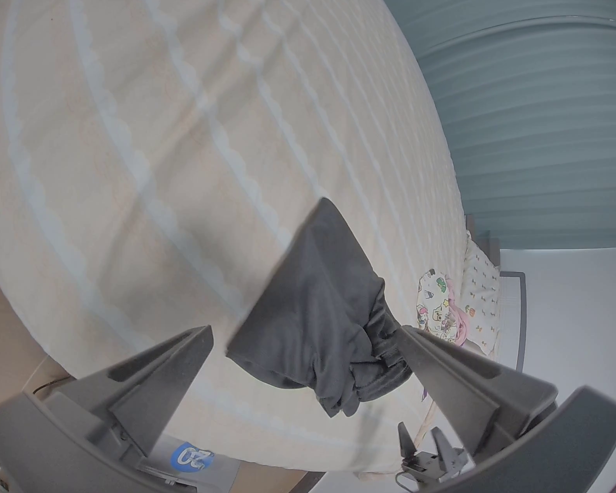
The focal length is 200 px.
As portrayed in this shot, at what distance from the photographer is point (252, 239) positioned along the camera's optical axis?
0.588 ft

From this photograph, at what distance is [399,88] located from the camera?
448 mm

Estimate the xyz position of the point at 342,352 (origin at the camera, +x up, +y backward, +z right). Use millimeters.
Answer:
(-121, -218, 39)

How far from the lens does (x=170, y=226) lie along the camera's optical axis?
0.430 ft

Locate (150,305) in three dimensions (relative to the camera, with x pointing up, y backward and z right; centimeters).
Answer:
(-4.4, -12.0, -11.3)

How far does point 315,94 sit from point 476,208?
5.849 feet

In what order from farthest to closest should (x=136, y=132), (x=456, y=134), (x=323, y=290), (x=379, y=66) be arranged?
(x=456, y=134)
(x=379, y=66)
(x=323, y=290)
(x=136, y=132)

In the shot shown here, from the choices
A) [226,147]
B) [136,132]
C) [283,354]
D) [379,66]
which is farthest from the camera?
[379,66]

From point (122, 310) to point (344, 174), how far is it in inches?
11.12

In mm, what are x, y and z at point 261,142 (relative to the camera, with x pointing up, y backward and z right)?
(102, -181, -45)

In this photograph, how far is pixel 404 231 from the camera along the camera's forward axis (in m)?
0.406

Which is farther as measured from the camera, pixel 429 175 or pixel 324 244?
pixel 429 175

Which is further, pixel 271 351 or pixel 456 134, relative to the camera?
pixel 456 134

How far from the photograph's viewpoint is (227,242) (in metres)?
0.163

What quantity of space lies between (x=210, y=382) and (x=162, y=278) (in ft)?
0.330

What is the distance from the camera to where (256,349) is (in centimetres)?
16.6

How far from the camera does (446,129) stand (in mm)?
1108

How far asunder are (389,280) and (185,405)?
1.157 ft

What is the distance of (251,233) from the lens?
17.9cm

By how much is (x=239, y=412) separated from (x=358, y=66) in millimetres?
567

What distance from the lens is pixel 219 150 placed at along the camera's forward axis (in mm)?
154

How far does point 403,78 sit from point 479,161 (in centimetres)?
109.6

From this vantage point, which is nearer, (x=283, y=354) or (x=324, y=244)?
(x=283, y=354)
